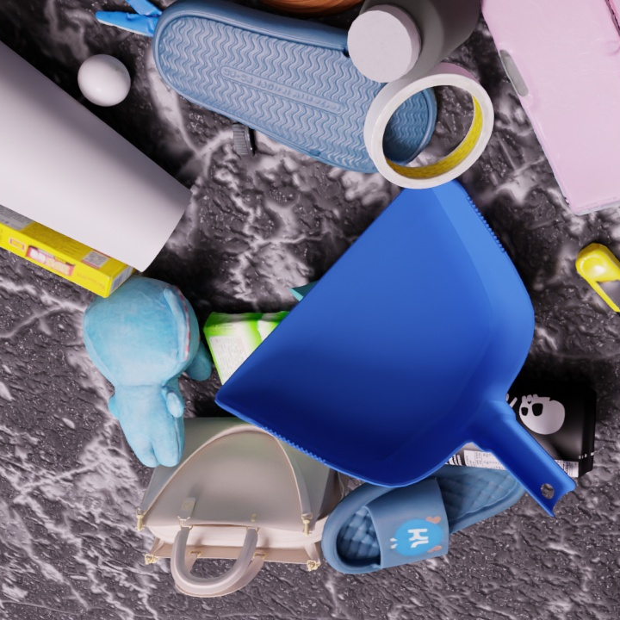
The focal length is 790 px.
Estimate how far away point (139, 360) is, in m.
0.685
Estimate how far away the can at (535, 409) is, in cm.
68.8
